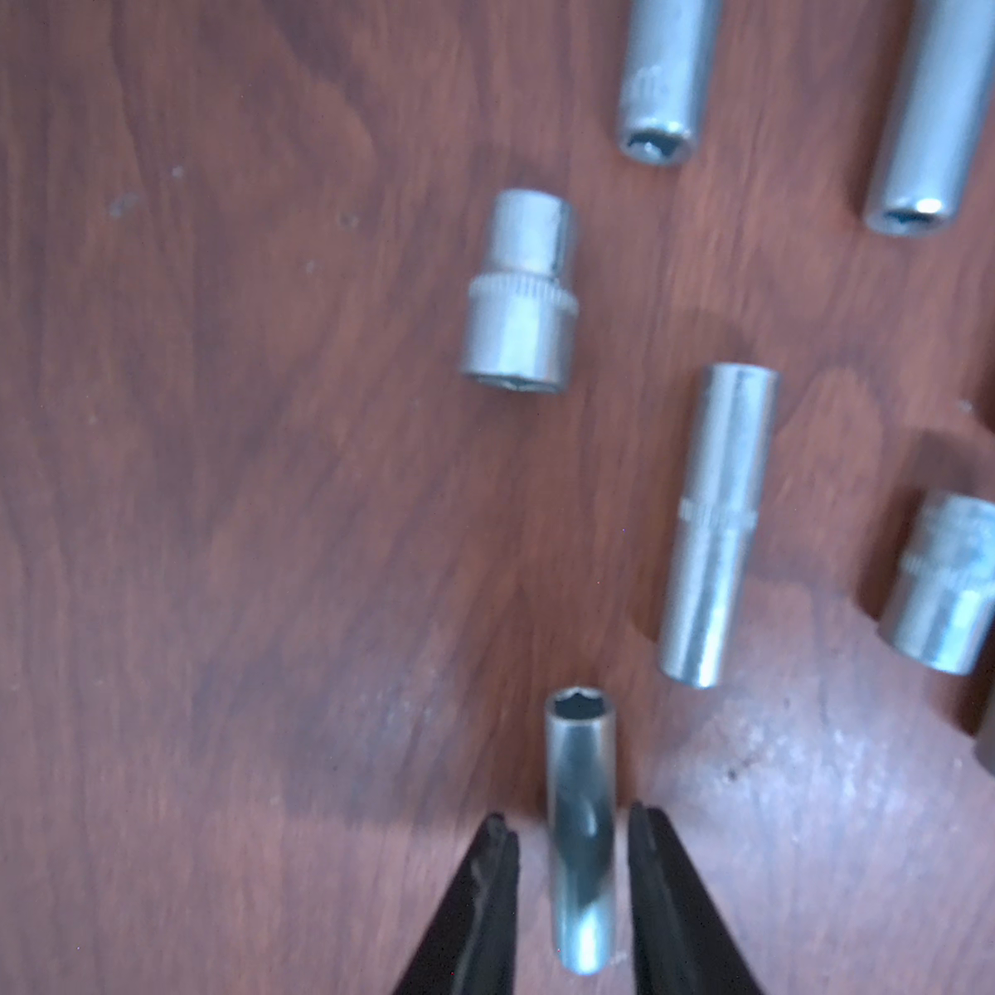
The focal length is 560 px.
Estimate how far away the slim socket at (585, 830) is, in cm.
9.3
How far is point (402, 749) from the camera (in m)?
0.101
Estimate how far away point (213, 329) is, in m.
0.088
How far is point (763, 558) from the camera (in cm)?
9.4
